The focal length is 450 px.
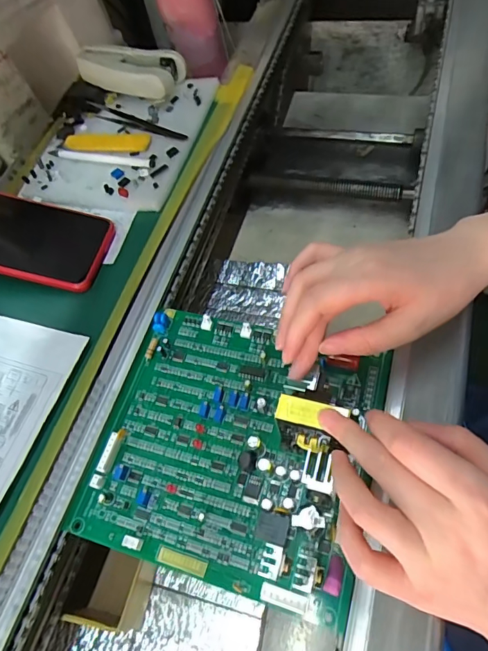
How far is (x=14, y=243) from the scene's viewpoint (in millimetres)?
600

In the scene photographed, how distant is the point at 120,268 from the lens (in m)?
0.396

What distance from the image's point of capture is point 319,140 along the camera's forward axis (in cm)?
55.5

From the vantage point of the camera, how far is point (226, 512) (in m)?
0.291

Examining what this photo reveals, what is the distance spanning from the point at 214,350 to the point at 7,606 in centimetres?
20.9

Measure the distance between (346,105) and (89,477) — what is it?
563 millimetres

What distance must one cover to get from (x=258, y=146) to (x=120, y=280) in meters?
0.257

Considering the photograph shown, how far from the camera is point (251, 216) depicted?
0.554 m

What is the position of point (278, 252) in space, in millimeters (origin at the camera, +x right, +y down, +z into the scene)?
(39, -83, 515)

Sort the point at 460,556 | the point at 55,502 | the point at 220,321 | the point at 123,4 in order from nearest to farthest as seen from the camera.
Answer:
1. the point at 460,556
2. the point at 55,502
3. the point at 220,321
4. the point at 123,4

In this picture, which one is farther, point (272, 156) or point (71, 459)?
point (272, 156)

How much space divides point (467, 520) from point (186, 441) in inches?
7.21

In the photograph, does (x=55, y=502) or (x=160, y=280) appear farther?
(x=160, y=280)

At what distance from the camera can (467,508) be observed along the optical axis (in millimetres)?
197

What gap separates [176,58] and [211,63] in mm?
126

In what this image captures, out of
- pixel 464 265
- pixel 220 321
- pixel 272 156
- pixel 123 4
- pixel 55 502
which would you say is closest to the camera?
pixel 464 265

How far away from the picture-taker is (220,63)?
58.6 centimetres

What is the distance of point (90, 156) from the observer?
456 mm

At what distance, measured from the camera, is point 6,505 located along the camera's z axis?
0.301m

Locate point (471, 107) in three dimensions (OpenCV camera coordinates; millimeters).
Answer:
(215, -207, 426)

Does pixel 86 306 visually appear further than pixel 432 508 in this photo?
Yes

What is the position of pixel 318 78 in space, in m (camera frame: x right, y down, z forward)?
(0.115, -0.381, 0.694)

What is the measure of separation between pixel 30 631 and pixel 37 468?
98 millimetres
